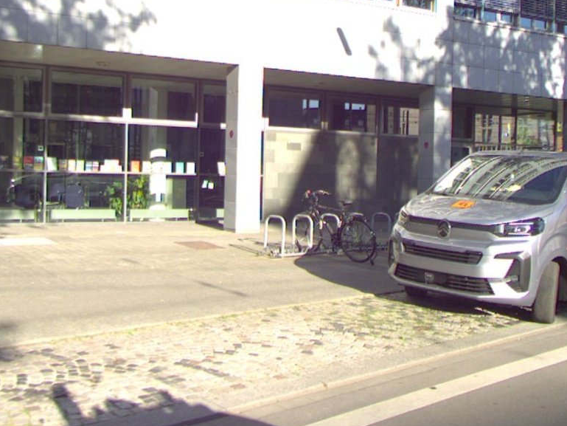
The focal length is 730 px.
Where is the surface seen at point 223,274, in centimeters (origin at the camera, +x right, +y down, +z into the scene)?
(-84, 80, 1006)

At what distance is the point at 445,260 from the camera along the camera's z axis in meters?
8.32

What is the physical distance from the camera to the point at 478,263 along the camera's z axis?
806cm

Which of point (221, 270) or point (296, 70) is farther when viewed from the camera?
point (296, 70)

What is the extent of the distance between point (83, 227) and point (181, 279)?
22.9 feet

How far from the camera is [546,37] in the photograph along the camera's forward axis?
21.9 m

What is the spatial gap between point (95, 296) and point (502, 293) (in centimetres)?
436

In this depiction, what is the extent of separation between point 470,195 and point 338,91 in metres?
12.7

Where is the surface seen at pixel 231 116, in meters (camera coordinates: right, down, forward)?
(-1.20, -2.13, 16.63)

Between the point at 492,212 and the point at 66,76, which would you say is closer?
the point at 492,212

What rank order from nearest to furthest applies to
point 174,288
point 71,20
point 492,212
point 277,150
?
point 492,212 < point 174,288 < point 71,20 < point 277,150

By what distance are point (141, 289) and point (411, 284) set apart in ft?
11.0

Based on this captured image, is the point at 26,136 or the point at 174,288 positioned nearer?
the point at 174,288

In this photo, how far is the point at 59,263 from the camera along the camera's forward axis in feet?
33.6

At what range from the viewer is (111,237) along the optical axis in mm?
14025

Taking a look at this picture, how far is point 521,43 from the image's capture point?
2134cm

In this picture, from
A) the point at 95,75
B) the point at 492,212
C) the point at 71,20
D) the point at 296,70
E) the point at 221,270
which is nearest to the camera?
the point at 492,212

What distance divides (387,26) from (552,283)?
11.7 meters

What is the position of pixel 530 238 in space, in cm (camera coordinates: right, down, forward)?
(256, 24, 799)

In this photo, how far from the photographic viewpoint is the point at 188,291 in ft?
28.0

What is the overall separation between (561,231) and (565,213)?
21 cm

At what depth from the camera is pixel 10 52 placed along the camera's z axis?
15306 millimetres

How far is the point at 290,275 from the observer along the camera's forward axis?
10197mm
